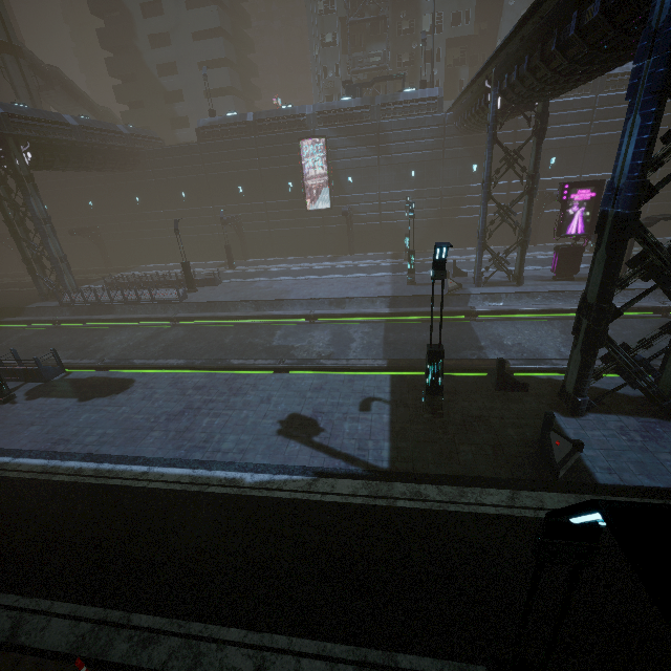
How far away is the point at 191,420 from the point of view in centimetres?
1188

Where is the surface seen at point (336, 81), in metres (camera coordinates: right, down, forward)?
(0.07, -31.64, 41.75)

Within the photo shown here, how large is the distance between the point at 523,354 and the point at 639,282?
11.6 m

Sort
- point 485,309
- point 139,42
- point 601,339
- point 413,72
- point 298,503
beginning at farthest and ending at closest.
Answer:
point 139,42, point 413,72, point 485,309, point 601,339, point 298,503

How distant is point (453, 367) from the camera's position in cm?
1446

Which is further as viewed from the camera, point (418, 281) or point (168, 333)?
point (418, 281)

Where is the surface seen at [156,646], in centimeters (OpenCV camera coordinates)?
(-319, 555, 599)

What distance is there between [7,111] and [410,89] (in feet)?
103

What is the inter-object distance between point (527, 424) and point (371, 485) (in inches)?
211

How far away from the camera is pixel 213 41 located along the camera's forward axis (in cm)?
4188

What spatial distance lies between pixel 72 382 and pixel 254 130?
28.7m

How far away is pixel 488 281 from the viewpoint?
23.6 meters

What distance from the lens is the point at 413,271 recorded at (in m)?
23.8

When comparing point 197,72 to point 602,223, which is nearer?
point 602,223

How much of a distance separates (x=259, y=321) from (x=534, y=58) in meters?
18.8

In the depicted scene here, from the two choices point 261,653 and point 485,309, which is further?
point 485,309

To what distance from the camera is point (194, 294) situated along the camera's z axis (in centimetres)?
2698

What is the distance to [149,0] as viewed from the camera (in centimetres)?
4112

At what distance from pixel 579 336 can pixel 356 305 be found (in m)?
14.3

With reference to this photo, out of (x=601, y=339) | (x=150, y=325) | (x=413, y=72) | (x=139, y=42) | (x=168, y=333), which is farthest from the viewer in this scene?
(x=139, y=42)

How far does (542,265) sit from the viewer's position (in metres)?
26.0

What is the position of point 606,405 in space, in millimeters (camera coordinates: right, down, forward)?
(8734, 2247, 10812)

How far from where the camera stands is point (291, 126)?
106 feet
